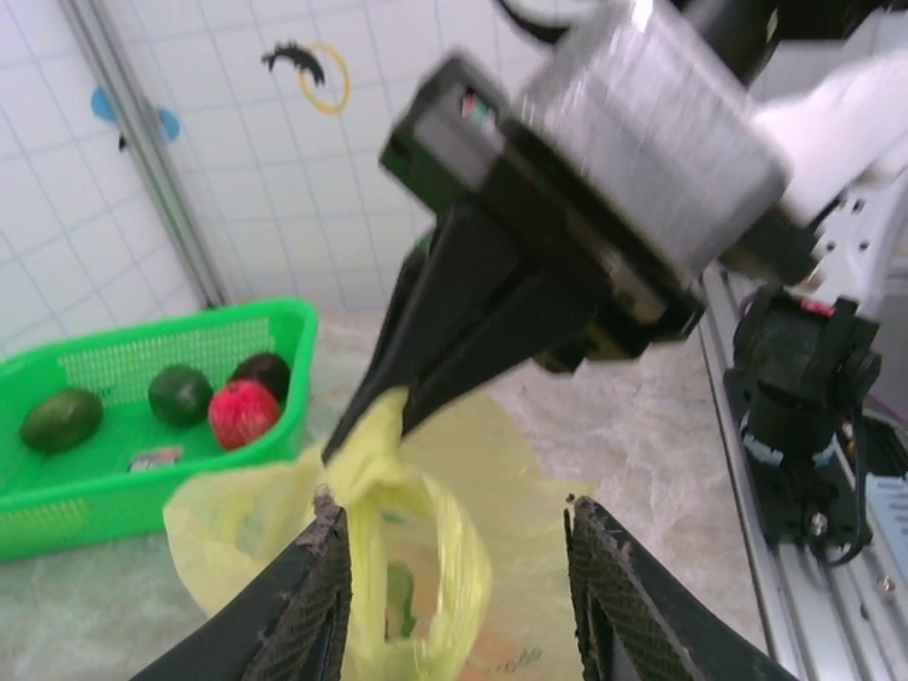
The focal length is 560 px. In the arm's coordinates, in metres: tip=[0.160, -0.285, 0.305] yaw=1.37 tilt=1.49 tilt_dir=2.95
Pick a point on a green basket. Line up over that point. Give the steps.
Green basket: pixel (77, 497)
Spot straight below the gripper: below the picture
Gap right in the picture ≈ -0.323 m
Gap up in the picture ≈ 0.230 m
Picture right, in the arm's axes = (cos(yaw), sin(yaw)) = (cos(1.37), sin(1.37)) = (0.199, 0.980)
Picture up, in the arm's axes = (-sin(yaw), cos(yaw)) = (-0.980, 0.199)
Move = gap right × picture right + gap up × picture up = -0.323 × (0.199, 0.980) + 0.230 × (-0.980, 0.199) = (-0.290, -0.271) m
Goal = tip + move = (0.160, -0.285) + (-0.290, -0.271) = (-0.130, -0.556) m
Length of the move = √((-0.290)² + (-0.271)²) = 0.397 m
Already lined up (within 0.02 m)? 0.397 ≥ 0.02, so no
